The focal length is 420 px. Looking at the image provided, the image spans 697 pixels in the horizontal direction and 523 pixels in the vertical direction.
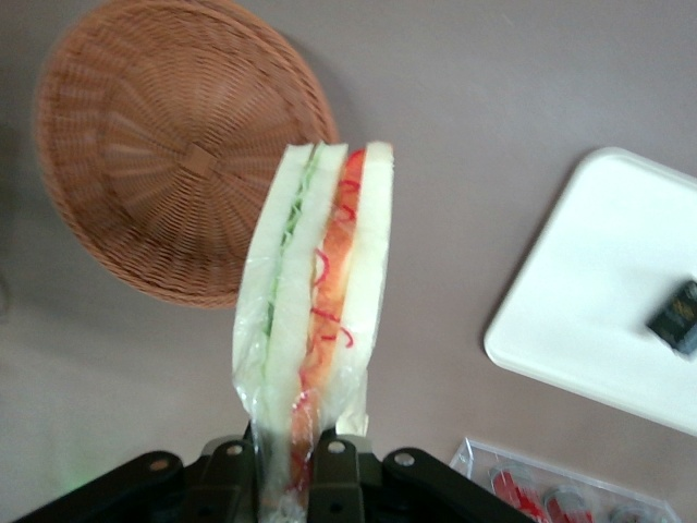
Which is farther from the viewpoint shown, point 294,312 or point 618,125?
point 618,125

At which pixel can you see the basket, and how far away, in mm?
(164, 142), 435 mm

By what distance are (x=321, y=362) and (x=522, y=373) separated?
46.5cm

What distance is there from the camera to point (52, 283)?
1.695 feet

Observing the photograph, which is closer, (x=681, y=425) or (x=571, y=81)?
(x=571, y=81)

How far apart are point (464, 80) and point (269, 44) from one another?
18.7cm

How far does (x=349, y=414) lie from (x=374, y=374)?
421mm

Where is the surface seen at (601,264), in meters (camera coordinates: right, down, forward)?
(0.276, -0.003, 0.463)

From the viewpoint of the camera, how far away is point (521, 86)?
40.7 centimetres

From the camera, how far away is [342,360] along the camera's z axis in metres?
0.125

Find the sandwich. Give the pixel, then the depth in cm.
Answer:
(315, 316), 12.8 cm

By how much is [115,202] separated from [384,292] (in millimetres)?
314

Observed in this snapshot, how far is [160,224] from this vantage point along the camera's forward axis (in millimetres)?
464

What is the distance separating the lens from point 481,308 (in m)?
0.495

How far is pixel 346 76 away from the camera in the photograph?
0.413 m

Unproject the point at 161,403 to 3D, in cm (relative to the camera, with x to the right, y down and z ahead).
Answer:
(-25.9, 18.7, 57.4)

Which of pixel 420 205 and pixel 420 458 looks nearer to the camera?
pixel 420 458

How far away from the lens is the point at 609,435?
550mm

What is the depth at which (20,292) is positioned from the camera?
20.64 inches
